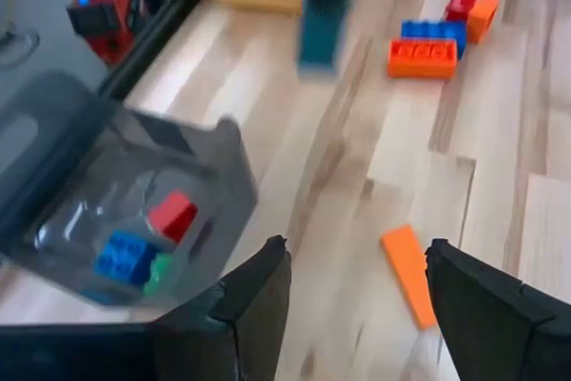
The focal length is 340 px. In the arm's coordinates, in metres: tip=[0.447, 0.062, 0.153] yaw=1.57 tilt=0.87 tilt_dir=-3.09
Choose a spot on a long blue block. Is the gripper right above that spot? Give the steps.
Long blue block: pixel (416, 30)
Where the gripper would land: (358, 329)
Error right in the image ≈ 0.073 m
Error up in the image ≈ 0.280 m
Image right, in the arm's axes = (cos(yaw), sin(yaw)) = (cos(1.57), sin(1.57)) = (0.001, 1.000)
Image up, in the arm's axes = (-sin(yaw), cos(yaw)) = (-1.000, 0.001)
Move = error right · image right + error up · image up = 0.073 · (0.001, 1.000) + 0.280 · (-1.000, 0.001) = (-0.280, 0.073) m
Target = tip + move = (0.447, 0.062) + (-0.280, 0.073) = (0.167, 0.135) m
Length of the move = √((-0.280)² + 0.073²) = 0.289 m
Lined up (within 0.02 m)? 0.289 ≥ 0.02, so no
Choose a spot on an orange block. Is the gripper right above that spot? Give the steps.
Orange block: pixel (404, 254)
Where the gripper would land: (358, 329)
Error right in the image ≈ 0.037 m
Error up in the image ≈ 0.049 m
Image right, in the arm's axes = (cos(yaw), sin(yaw)) = (cos(1.57), sin(1.57)) = (0.001, 1.000)
Image up, in the arm's axes = (-sin(yaw), cos(yaw)) = (-1.000, 0.001)
Move = error right · image right + error up · image up = 0.037 · (0.001, 1.000) + 0.049 · (-1.000, 0.001) = (-0.049, 0.037) m
Target = tip + move = (0.447, 0.062) + (-0.049, 0.037) = (0.398, 0.099) m
Length of the move = √((-0.049)² + 0.037²) = 0.061 m
Lined up (within 0.02 m)? 0.061 ≥ 0.02, so no
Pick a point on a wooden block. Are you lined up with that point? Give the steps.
Wooden block: pixel (475, 30)
Where the gripper would land: (358, 329)
Error right in the image ≈ 0.134 m
Error up in the image ≈ 0.281 m
Image right, in the arm's axes = (cos(yaw), sin(yaw)) = (cos(1.57), sin(1.57)) = (0.001, 1.000)
Image up, in the arm's axes = (-sin(yaw), cos(yaw)) = (-1.000, 0.001)
Move = error right · image right + error up · image up = 0.134 · (0.001, 1.000) + 0.281 · (-1.000, 0.001) = (-0.281, 0.134) m
Target = tip + move = (0.447, 0.062) + (-0.281, 0.134) = (0.166, 0.196) m
Length of the move = √((-0.281)² + 0.134²) = 0.311 m
Lined up (within 0.02 m)? 0.311 ≥ 0.02, so no
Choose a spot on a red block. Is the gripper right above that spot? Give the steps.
Red block: pixel (171, 216)
Where the gripper would land: (358, 329)
Error right in the image ≈ -0.136 m
Error up in the image ≈ 0.076 m
Image right, in the arm's axes = (cos(yaw), sin(yaw)) = (cos(1.57), sin(1.57)) = (0.001, 1.000)
Image up, in the arm's axes = (-sin(yaw), cos(yaw)) = (-1.000, 0.001)
Move = error right · image right + error up · image up = -0.136 · (0.001, 1.000) + 0.076 · (-1.000, 0.001) = (-0.076, -0.136) m
Target = tip + move = (0.447, 0.062) + (-0.076, -0.136) = (0.371, -0.074) m
Length of the move = √((-0.076)² + (-0.136)²) = 0.156 m
Lined up (within 0.02 m)? 0.156 ≥ 0.02, so no
